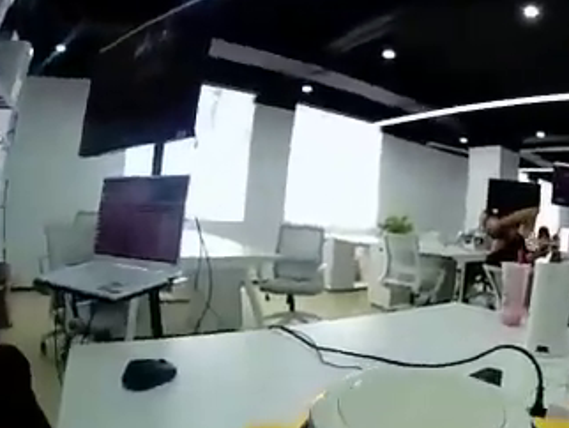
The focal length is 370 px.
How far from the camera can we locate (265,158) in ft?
16.817

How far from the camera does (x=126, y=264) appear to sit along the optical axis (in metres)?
0.965

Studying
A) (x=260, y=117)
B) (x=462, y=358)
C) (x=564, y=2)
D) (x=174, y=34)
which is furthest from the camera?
(x=260, y=117)

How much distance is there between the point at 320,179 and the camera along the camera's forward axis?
5.544 meters

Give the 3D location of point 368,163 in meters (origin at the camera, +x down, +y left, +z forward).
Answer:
(-0.827, -1.339, 5.937)

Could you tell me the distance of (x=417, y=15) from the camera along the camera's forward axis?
2954 millimetres

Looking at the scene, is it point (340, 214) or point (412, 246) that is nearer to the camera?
point (412, 246)

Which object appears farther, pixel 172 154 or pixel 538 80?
pixel 172 154

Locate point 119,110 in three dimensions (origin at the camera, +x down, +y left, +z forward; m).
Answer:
(-0.288, 0.486, 0.956)

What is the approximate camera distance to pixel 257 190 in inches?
198.46

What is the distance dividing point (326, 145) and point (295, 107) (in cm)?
76.9

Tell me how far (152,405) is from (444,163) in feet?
22.130

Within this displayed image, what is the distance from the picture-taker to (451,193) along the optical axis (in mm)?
6328

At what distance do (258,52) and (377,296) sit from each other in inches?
122.77

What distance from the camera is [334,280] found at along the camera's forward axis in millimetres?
4698

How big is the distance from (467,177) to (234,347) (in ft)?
22.065

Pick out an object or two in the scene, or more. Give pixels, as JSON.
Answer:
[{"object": "black cable", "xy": [432, 365]}]

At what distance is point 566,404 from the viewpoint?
39.5 cm
